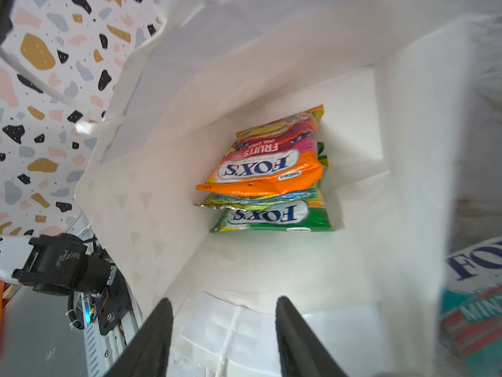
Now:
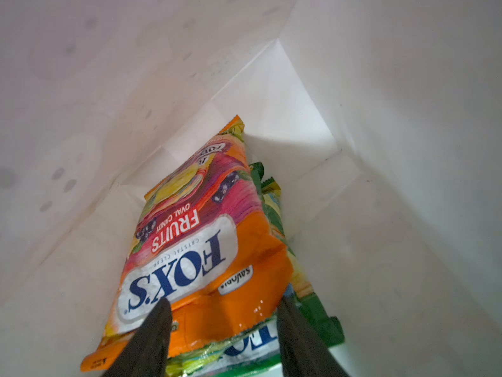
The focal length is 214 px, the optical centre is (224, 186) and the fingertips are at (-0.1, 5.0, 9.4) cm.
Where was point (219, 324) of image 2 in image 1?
[275, 190]
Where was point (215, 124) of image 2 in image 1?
[305, 105]
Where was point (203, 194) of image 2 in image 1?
[285, 137]
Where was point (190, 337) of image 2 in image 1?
[258, 190]
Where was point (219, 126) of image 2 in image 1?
[307, 107]
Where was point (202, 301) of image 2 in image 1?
[267, 180]
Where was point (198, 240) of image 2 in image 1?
[273, 157]
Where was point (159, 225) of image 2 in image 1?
[250, 145]
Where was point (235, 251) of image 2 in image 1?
[296, 164]
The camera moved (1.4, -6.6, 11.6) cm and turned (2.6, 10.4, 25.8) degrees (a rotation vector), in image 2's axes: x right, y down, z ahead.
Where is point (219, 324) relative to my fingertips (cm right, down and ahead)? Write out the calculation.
In image 1: (275, 190)
Lens distortion: small
Corrected for the turn = (275, 190) rotated by (-2.6, -10.4, -25.8) degrees = (235, 186)
Parallax in y = 186 - 324 = -138 px
Pixels from centre = 186 - 186 = 0 px
Depth = (focal length * move down - pixels from centre * move ahead) / parallax = (214 * (-6.6) - 0 * 11.6) / (-138) = (-1412.4 - 0) / (-138) = -1412.4 / (-138) = 10.2 cm
Right of the camera ~ -0.2 cm
Down from the camera ~ 6.2 cm
Offset = (right, down, depth) - fingertips = (-0.2, 6.2, 10.2) - (-0.1, 5.0, 9.4) = (-0.1, 1.2, 0.8) cm
Between the fingers? maybe
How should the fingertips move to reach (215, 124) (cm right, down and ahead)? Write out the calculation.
In image 1: (305, 105)
Lens distortion: small, but non-square pixels can throw off triangulation
Estimated depth ~ 20.2 cm
Right of the camera ~ -0.8 cm
Down from the camera ~ -5.5 cm
Offset = (right, down, depth) - fingertips = (-0.8, -5.5, 20.2) - (-0.1, 5.0, 9.4) = (-0.7, -10.5, 10.8) cm
Between the fingers? no
